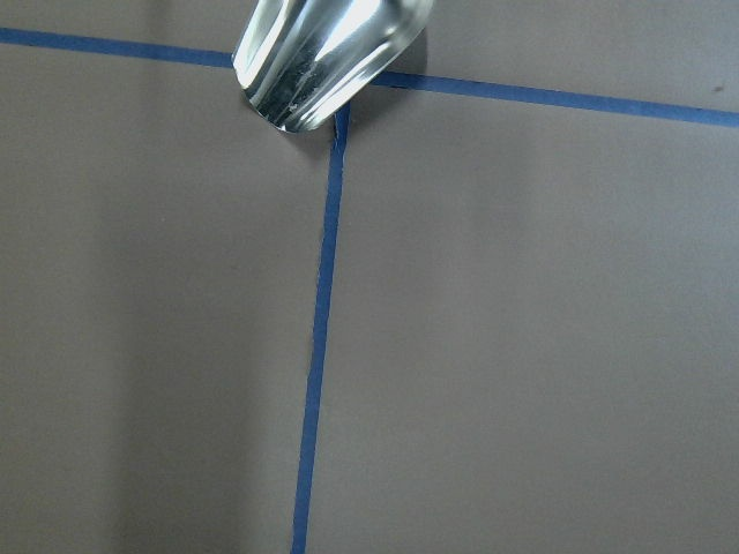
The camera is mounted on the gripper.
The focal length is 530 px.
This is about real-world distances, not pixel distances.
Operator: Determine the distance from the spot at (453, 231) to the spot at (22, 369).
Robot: Approx. 0.309 m
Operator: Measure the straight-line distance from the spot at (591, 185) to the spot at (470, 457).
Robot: Approx. 0.209 m
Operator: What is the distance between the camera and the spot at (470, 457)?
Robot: Approx. 0.376 m
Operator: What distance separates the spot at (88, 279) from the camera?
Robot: Approx. 0.360 m
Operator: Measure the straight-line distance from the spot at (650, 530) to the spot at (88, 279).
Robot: Approx. 0.434 m
